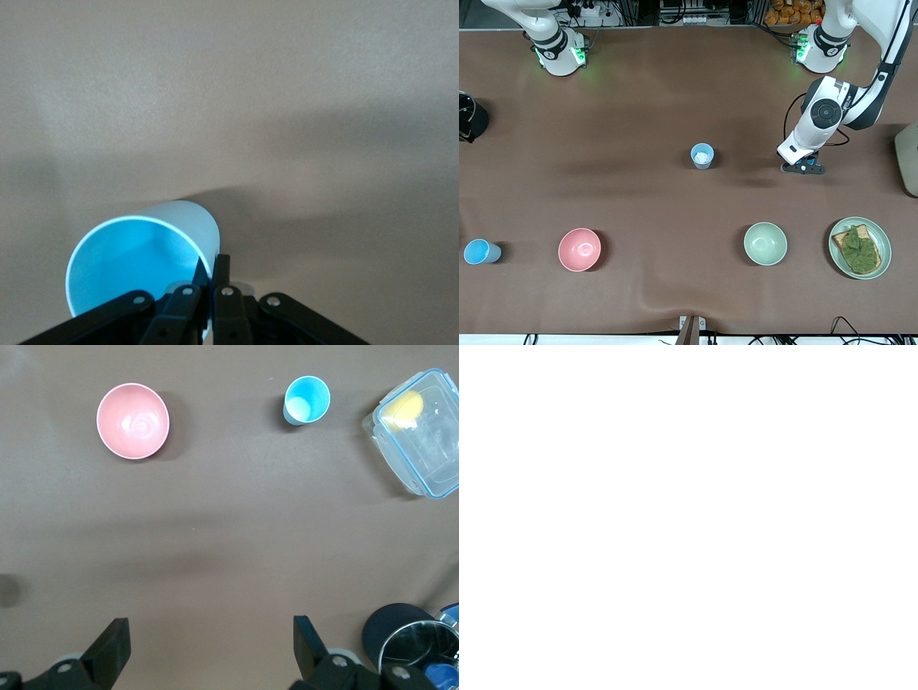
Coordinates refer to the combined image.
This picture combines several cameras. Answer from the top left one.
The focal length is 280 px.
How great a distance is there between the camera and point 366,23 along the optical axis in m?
0.17

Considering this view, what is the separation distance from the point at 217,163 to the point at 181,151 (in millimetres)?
27

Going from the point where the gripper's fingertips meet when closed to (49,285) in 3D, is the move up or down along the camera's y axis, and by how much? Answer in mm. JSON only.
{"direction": "down", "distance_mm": 33}

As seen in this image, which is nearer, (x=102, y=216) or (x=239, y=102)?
(x=239, y=102)

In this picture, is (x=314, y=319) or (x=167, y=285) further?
(x=167, y=285)

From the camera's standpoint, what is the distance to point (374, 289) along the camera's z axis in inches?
8.50

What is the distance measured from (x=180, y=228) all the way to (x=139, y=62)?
0.12 meters

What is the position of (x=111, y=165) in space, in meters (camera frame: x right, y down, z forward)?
(-0.091, -0.007, 0.209)

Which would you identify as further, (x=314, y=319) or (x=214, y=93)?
(x=214, y=93)

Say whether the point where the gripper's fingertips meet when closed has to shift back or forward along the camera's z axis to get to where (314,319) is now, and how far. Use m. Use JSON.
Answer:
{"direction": "back", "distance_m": 0.065}

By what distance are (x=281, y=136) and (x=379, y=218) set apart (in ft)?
0.31

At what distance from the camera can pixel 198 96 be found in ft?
0.63

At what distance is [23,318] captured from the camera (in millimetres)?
248

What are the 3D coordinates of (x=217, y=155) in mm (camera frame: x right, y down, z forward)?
(-11, -14, 201)

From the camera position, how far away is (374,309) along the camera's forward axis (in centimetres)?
22.0

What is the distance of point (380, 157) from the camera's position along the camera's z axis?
193 millimetres

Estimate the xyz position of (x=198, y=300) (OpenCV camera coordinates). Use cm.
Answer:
(-1.4, 5.2, 11.5)

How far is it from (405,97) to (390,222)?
0.09 meters

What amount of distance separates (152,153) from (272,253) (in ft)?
0.39

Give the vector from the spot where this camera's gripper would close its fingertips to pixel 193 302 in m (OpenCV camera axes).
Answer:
(-0.005, -0.011, -0.053)

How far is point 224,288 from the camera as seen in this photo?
0.12 meters

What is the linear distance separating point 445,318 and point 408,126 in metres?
0.16

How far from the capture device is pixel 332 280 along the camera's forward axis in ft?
0.71

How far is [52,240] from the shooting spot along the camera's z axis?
0.23 meters

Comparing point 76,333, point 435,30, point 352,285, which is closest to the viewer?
point 76,333

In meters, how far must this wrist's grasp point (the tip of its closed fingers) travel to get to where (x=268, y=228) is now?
0.06

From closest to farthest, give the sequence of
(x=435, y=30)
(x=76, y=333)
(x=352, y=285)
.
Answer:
(x=76, y=333)
(x=435, y=30)
(x=352, y=285)
